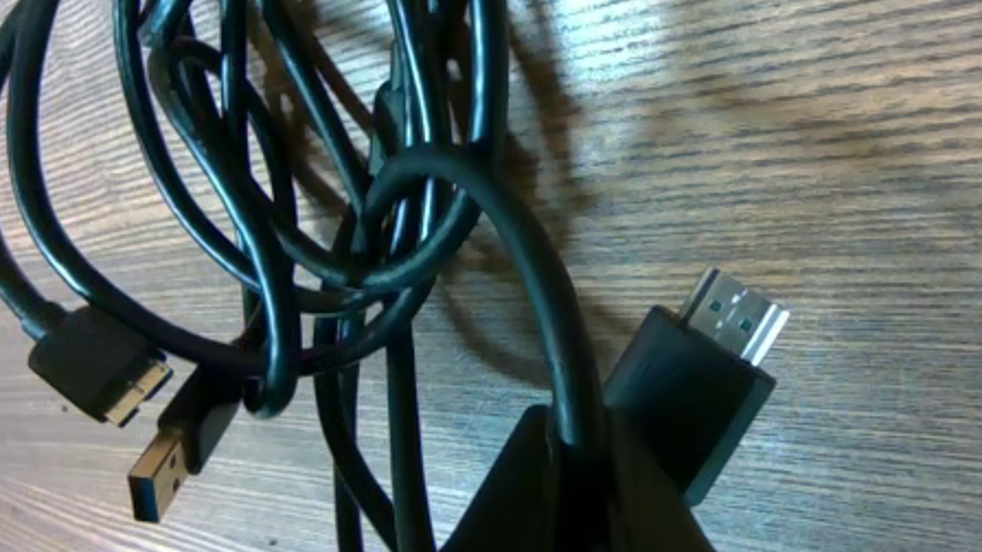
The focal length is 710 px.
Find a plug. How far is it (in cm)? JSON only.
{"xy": [689, 386], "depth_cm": 10.4}
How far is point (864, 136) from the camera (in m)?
0.118
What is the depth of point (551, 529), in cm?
6.4
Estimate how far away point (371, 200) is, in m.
0.143
